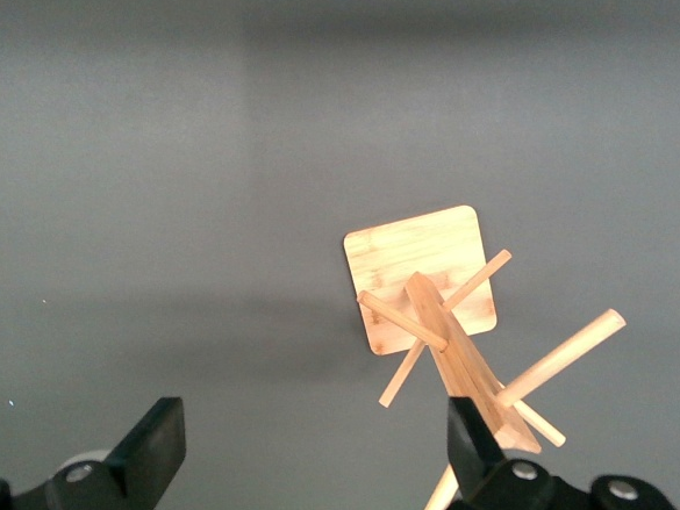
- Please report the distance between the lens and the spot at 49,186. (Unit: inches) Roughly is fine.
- about 22 inches
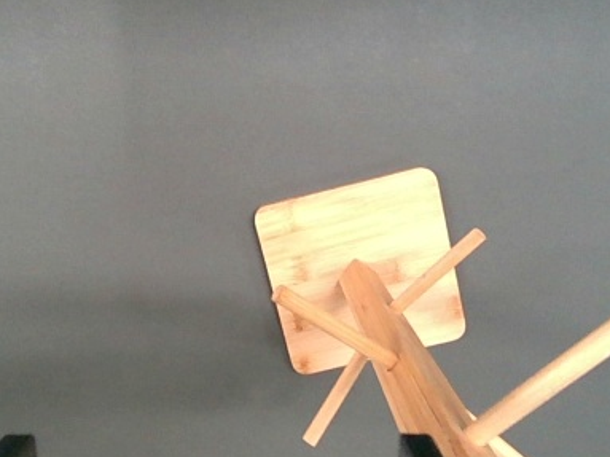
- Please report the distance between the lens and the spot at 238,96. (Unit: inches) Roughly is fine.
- about 21 inches
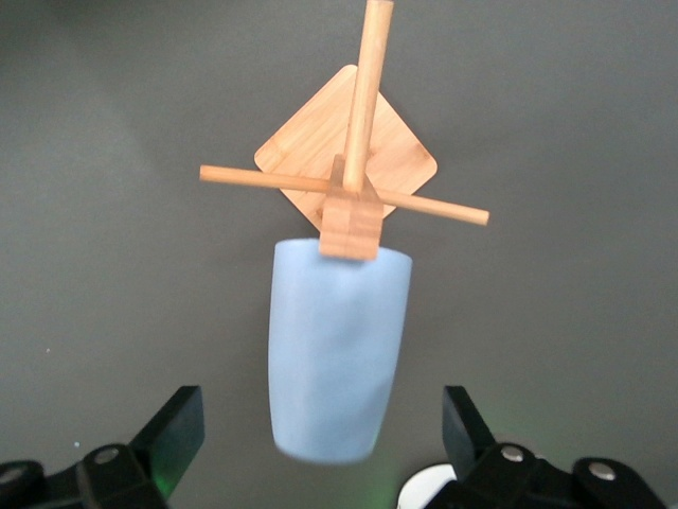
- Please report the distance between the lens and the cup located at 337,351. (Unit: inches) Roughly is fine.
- about 8 inches
